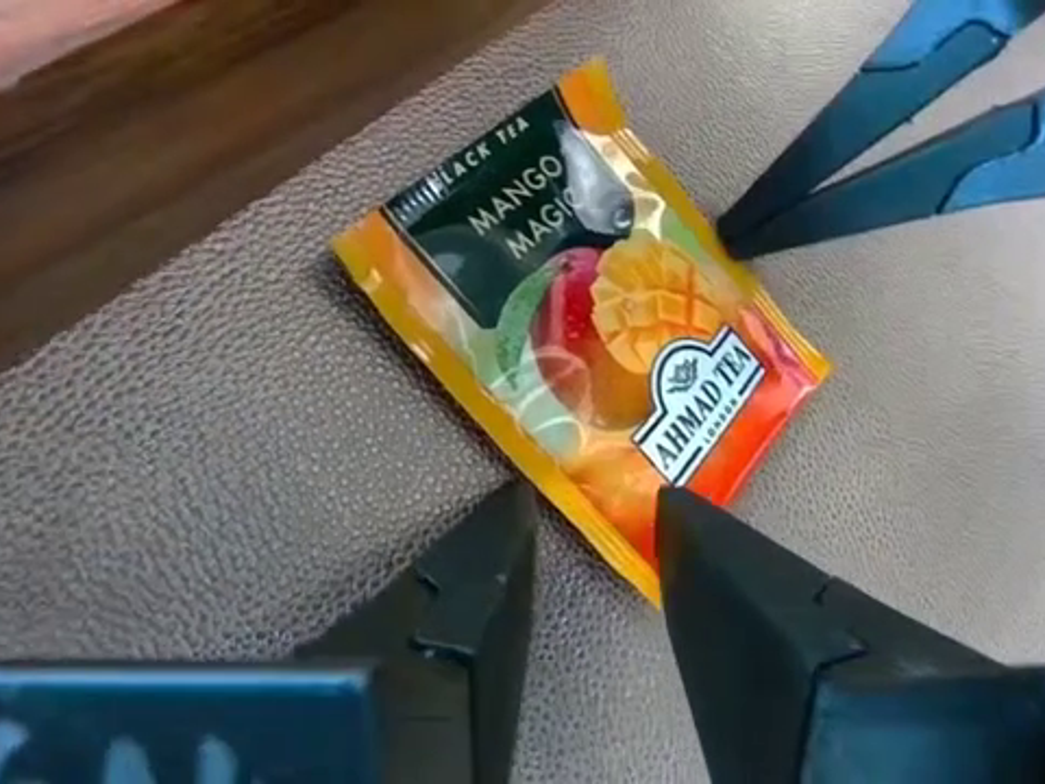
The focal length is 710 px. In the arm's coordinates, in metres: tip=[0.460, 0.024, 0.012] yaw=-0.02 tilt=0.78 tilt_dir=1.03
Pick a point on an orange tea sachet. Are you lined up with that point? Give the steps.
Orange tea sachet: at (541, 264)
Going straight down, the gripper lands at: (592, 525)
Error right in the picture ≈ -0.011 m
Error up in the picture ≈ 0.044 m
Picture right, in the arm's axes = (cos(yaw), sin(yaw)) = (cos(-0.02), sin(-0.02)) = (1.000, -0.020)
Picture up, in the arm's axes = (-sin(yaw), cos(yaw)) = (0.020, 1.000)
Move = error right * picture right + error up * picture up = -0.011 * (1.000, -0.020) + 0.044 * (0.020, 1.000) = (-0.010, 0.044) m
Target = tip + move = (0.460, 0.024) + (-0.010, 0.044) = (0.450, 0.068) m
Distance to move = sqrt((-0.010)^2 + 0.044^2) = 0.045 m
Lined up (within 0.02 m)? 0.045 >= 0.02, so no
